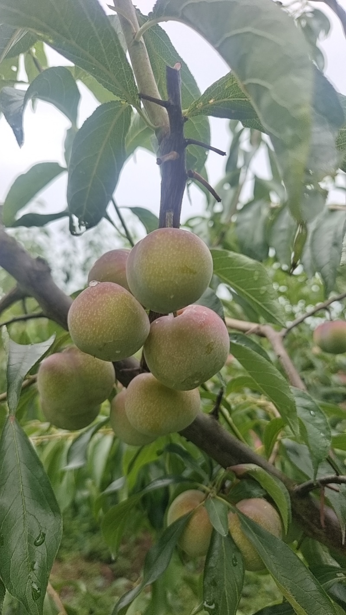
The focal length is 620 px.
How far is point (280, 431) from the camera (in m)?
0.403
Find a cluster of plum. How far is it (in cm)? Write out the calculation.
Position in the image: (131, 329)
Edges: (78, 427), (192, 234)
Size in the image = √((192 - 78)² + (427 - 234)²) = 224 px
Physical size ≈ 10.6 cm
Distance from the camera = focal length × physical size / size in the image = 620 × 10.6 / 224 = 29.3 cm
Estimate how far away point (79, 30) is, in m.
0.250
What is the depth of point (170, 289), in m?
0.264
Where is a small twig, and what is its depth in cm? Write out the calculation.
Position in the image: (123, 224)
Edges: (112, 196), (132, 246)
Size in the image = √((132 - 112)² + (246 - 196)²) = 54 px
Physical size ≈ 3.4 cm
Distance from the camera = focal length × physical size / size in the image = 620 × 3.4 / 54 = 39.0 cm
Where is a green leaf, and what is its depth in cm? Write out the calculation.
Position in the image: (188, 90)
Edges: (138, 11), (203, 166)
Size in the image = √((203 - 138)² + (166 - 11)²) = 168 px
Physical size ≈ 9.4 cm
Distance from the camera = focal length × physical size / size in the image = 620 × 9.4 / 168 = 34.7 cm
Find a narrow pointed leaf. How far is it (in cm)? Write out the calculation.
Position in the image: (97, 161)
Edges: (80, 224), (113, 100)
Size in the image = √((113 - 80)² + (224 - 100)²) = 128 px
Physical size ≈ 6.9 cm
Distance from the camera = focal length × physical size / size in the image = 620 × 6.9 / 128 = 33.4 cm
